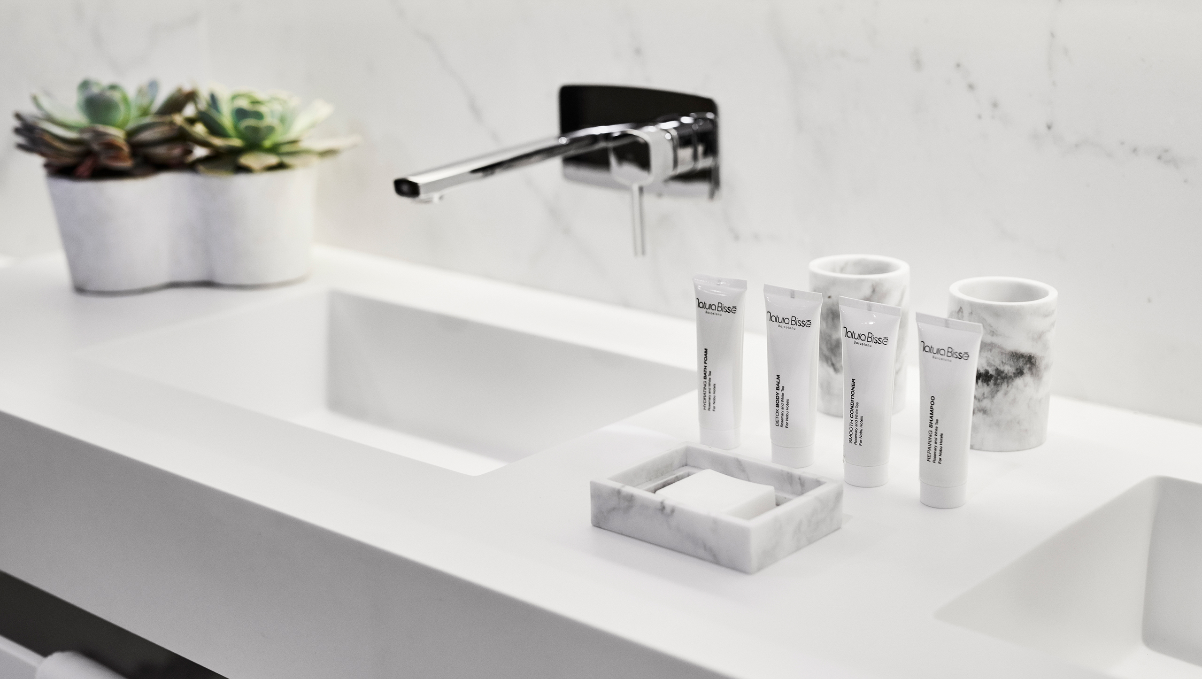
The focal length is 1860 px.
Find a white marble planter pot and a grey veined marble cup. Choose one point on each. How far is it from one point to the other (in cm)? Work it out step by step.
White marble planter pot: at (184, 230), depth: about 158.5 cm
Grey veined marble cup: at (1009, 358), depth: about 119.1 cm
Gap in the image plane: about 62.6 cm
Depth gap = 158.5 - 119.1 = 39.4 cm
Straight-line distance = sqrt(gap in the image plane^2 + depth gap^2) = sqrt(62.6^2 + 39.4^2) = 74.0 cm
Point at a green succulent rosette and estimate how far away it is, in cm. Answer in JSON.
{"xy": [106, 131], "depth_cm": 150.7}
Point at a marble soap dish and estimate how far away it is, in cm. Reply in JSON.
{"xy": [718, 530], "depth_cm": 106.0}
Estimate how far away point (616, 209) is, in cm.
149.8
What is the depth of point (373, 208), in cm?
167.9
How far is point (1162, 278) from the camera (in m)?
1.24
